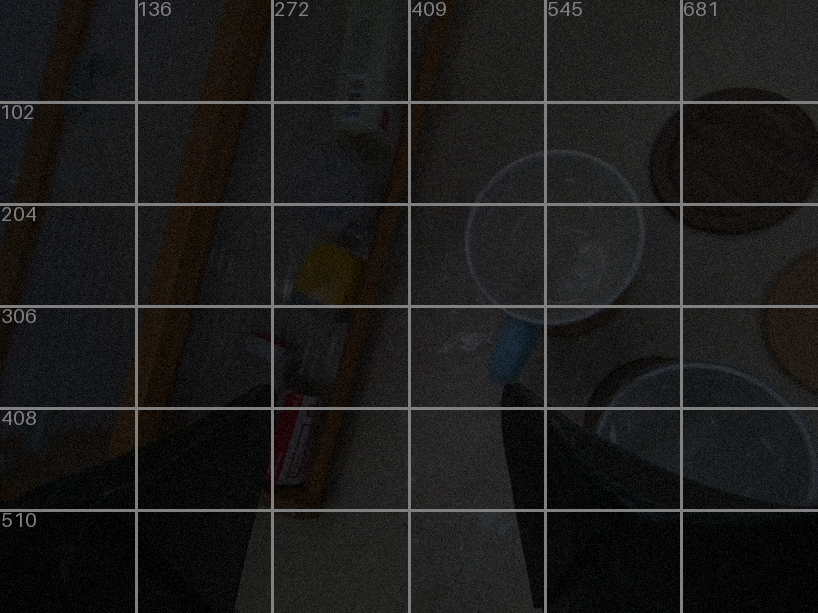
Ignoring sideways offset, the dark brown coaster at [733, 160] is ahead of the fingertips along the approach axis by 18.5 centimeters.
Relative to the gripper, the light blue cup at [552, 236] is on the right.
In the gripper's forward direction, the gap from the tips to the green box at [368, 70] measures 26.1 centimeters.
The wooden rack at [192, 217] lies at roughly 24.5 centimeters from the camera.
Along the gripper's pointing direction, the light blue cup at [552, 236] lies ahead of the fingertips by 17.2 centimeters.
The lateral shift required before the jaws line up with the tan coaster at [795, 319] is 22.6 centimeters right.
